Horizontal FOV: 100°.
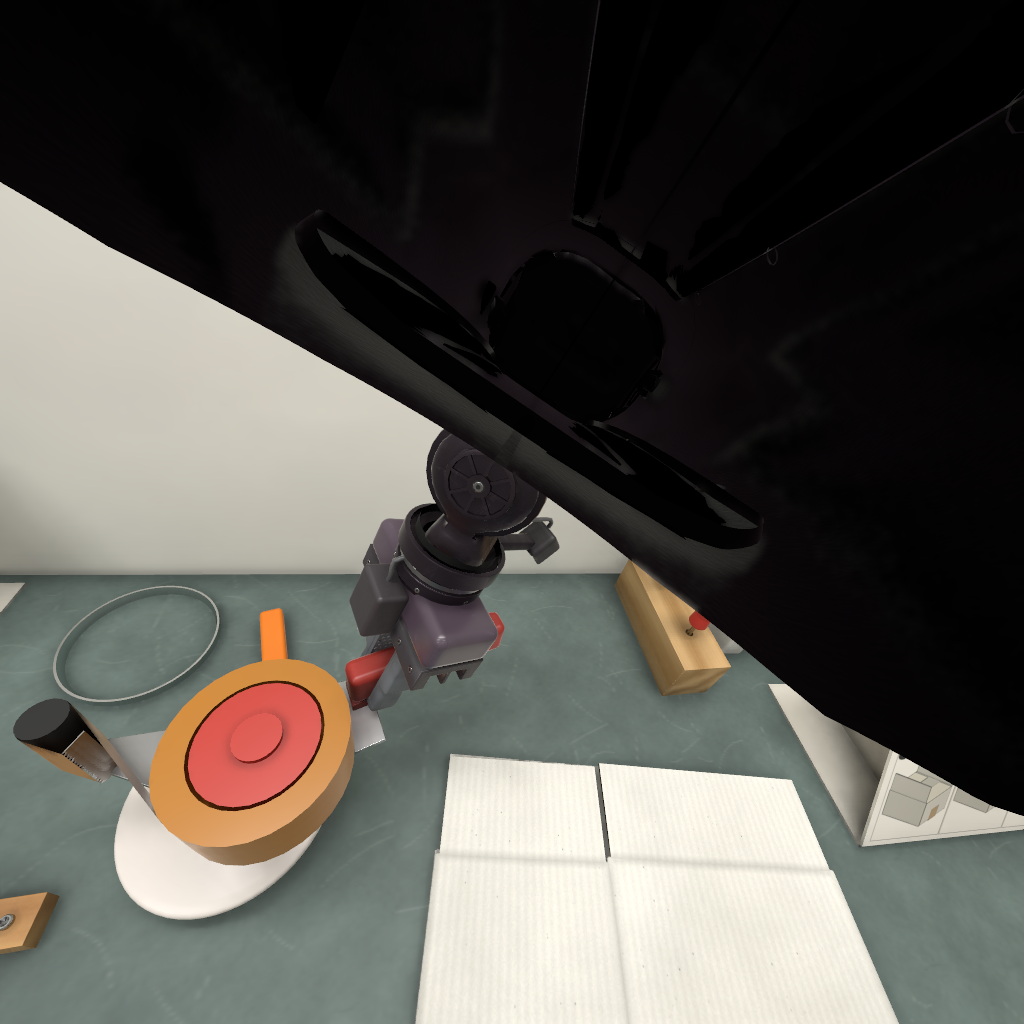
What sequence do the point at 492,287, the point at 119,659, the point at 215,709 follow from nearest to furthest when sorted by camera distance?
the point at 492,287 < the point at 215,709 < the point at 119,659

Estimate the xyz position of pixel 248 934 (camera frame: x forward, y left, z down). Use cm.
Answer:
(35.1, 21.6, 34.6)

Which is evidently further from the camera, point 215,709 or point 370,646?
point 370,646

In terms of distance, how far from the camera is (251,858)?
250 mm

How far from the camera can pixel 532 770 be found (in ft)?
1.55

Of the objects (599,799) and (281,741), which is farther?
(599,799)

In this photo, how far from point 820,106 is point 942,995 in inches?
28.44

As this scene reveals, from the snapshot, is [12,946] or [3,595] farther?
[3,595]

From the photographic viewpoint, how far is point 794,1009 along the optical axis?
0.37 meters

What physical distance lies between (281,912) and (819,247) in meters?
0.54

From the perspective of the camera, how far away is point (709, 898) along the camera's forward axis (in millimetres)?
417

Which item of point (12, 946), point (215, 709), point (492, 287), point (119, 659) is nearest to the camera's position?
point (492, 287)

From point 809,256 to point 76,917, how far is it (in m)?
0.60

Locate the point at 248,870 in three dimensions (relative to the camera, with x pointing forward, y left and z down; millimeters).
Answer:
(348, 214, 292)

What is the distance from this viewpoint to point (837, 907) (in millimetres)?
432

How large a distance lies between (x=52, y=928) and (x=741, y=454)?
58.1 centimetres

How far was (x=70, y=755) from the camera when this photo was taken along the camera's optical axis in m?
0.25

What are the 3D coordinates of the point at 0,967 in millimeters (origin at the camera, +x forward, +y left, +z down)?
(315, 377, 336)

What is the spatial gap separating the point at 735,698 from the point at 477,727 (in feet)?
1.21

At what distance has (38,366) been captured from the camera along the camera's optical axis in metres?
0.39

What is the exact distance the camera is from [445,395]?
26 millimetres

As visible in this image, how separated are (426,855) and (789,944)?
13.85 inches

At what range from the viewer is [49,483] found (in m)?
0.46
